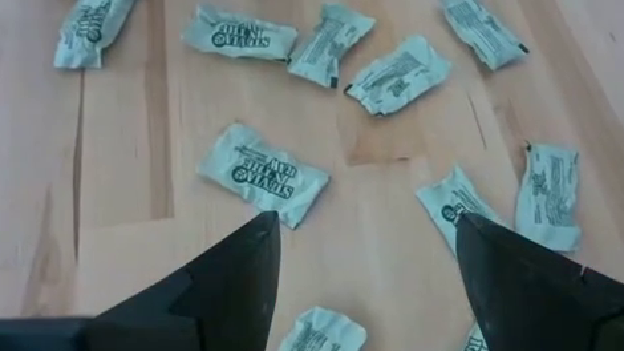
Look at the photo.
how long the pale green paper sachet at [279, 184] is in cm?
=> 5.7 cm
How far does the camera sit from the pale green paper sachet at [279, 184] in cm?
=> 21.3 cm
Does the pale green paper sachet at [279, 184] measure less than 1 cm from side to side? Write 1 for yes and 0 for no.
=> 0
